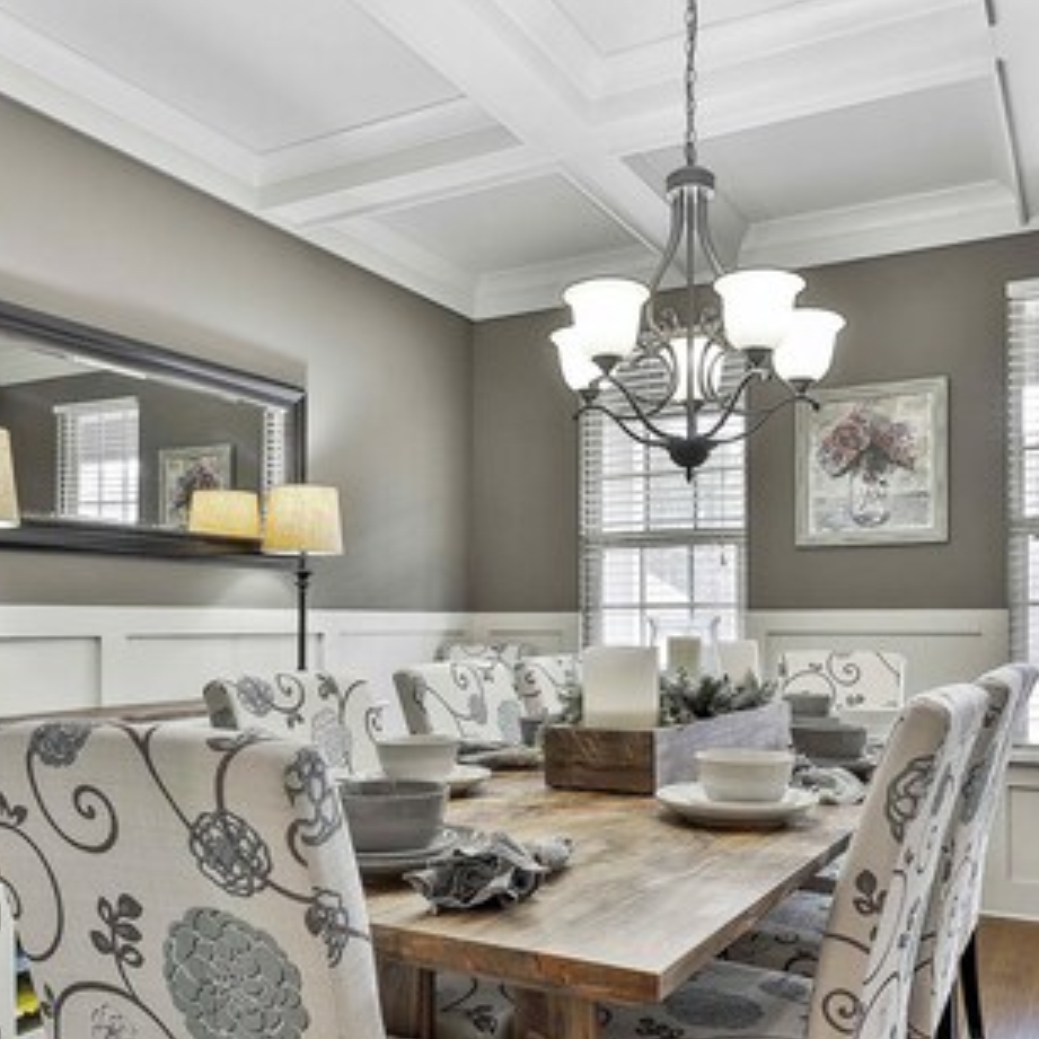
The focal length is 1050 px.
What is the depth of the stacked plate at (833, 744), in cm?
240.2
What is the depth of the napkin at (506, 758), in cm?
243.2
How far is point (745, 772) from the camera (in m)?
1.753
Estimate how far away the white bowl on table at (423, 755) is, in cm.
192.2
